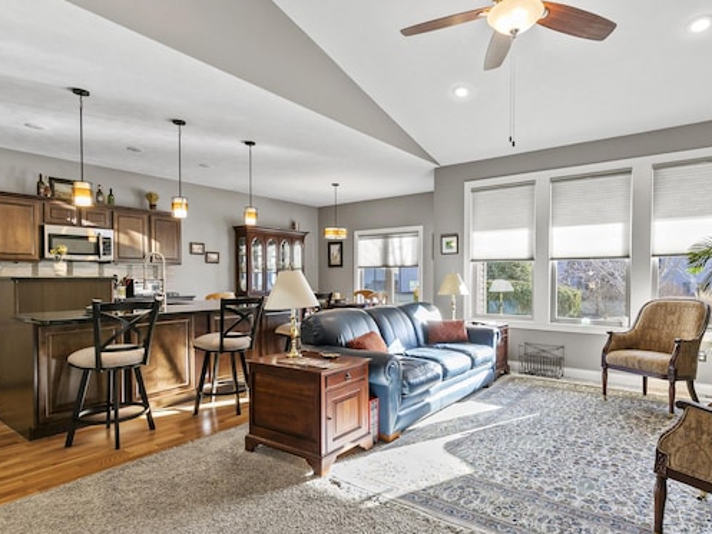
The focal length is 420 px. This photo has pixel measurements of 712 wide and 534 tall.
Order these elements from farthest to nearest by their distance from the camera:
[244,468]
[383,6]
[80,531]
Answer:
1. [383,6]
2. [244,468]
3. [80,531]

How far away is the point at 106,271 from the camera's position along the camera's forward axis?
6.12 m

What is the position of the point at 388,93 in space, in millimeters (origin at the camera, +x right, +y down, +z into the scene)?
(353, -1818, 4429)

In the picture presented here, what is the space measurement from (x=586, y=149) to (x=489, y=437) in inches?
142

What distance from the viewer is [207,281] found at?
724 centimetres

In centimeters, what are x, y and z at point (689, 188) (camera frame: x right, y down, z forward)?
(350, -82, 429)

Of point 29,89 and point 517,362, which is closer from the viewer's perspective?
point 29,89

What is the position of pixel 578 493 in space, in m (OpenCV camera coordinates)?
(1.27, 1.30, 2.36)

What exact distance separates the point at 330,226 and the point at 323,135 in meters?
4.77

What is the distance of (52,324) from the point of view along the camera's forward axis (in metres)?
3.10

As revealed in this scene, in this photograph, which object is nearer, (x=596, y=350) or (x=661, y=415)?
(x=661, y=415)

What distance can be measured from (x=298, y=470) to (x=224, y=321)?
6.23ft

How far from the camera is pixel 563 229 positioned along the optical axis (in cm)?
504

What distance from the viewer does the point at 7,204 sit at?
16.6 ft

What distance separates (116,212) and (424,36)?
15.5ft

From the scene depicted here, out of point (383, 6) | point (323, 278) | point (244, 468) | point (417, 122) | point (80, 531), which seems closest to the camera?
point (80, 531)

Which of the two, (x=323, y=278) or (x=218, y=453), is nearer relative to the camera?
(x=218, y=453)

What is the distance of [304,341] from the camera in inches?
147

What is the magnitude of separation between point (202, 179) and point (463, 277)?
14.1 ft

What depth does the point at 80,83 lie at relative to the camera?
3.36 m

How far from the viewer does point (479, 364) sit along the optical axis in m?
4.24

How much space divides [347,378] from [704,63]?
3925 mm

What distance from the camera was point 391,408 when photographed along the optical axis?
3.12 m
